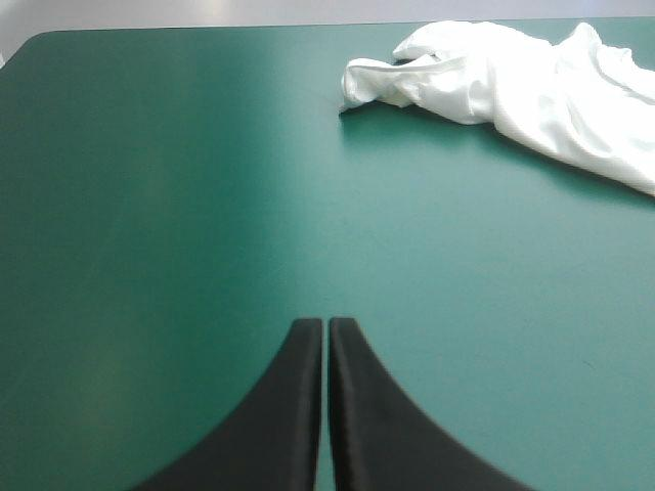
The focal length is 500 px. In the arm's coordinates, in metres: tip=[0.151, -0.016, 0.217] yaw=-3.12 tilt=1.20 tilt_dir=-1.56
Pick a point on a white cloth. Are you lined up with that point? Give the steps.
White cloth: pixel (574, 99)
Spot straight below the gripper: below the image
Offset right in the image ≈ 0.239 m
Offset up in the image ≈ 0.353 m
Image right, in the arm's axes = (cos(yaw), sin(yaw)) = (cos(-3.12), sin(-3.12)) = (-1.000, -0.022)
Image up, in the arm's axes = (-sin(yaw), cos(yaw)) = (0.022, -1.000)
Move = offset right × image right + offset up × image up = 0.239 × (-1.000, -0.022) + 0.353 × (0.022, -1.000) = (-0.231, -0.358) m
Goal = tip + move = (0.151, -0.016) + (-0.231, -0.358) = (-0.080, -0.374) m
Length of the move = √((-0.231)² + (-0.358)²) = 0.426 m
Lined up (within 0.02 m)? 0.426 ≥ 0.02, so no
